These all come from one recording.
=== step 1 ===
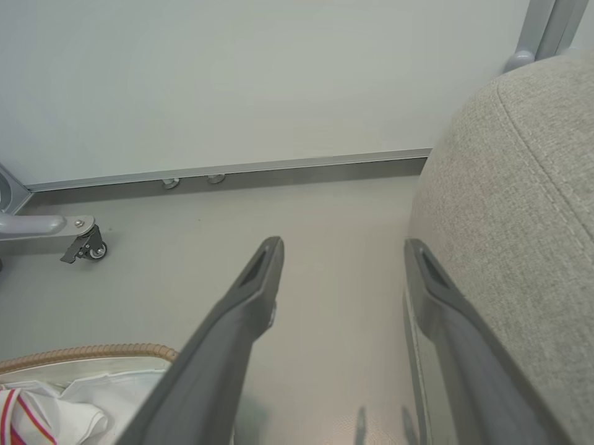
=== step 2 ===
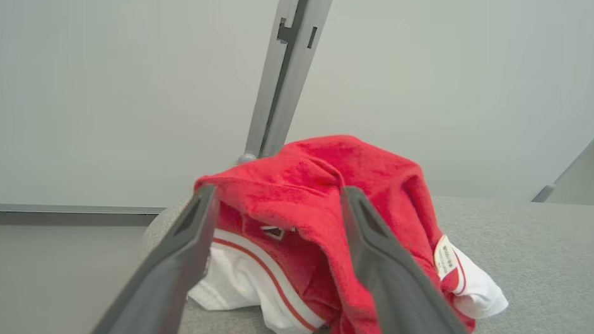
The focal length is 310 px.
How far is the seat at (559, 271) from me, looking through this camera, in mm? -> 386 mm
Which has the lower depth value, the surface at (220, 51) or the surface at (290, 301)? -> the surface at (290, 301)
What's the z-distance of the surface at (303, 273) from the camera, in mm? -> 194 mm
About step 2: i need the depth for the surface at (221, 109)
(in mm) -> 563 mm
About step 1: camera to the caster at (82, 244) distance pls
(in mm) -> 577 mm
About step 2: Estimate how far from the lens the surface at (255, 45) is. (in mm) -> 517 mm
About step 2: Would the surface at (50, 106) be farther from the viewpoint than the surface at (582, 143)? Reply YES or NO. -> NO
